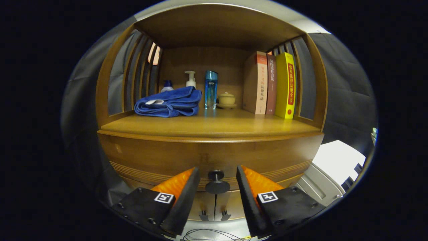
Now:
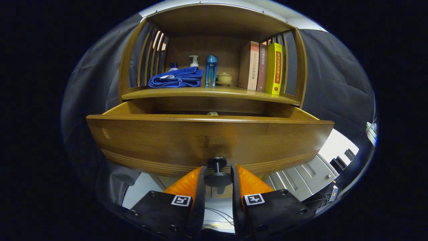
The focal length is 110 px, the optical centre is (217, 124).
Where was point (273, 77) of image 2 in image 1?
[286, 98]
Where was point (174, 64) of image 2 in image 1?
[167, 82]
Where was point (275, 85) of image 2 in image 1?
[288, 107]
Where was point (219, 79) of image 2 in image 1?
[220, 101]
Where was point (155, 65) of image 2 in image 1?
[145, 83]
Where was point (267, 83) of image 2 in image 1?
[278, 105]
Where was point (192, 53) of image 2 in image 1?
[188, 68]
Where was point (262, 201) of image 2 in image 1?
on the gripper
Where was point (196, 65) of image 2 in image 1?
[193, 83]
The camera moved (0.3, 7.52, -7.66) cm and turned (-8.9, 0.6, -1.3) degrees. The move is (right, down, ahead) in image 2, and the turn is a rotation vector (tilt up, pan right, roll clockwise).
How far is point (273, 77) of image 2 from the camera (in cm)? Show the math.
Match in image 1: (286, 98)
Lens distortion: too large to triangulate
Depth by eye: about 36.2 cm
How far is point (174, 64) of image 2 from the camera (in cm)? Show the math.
Match in image 1: (167, 82)
Lens distortion: too large to triangulate
Depth by eye: about 46.3 cm
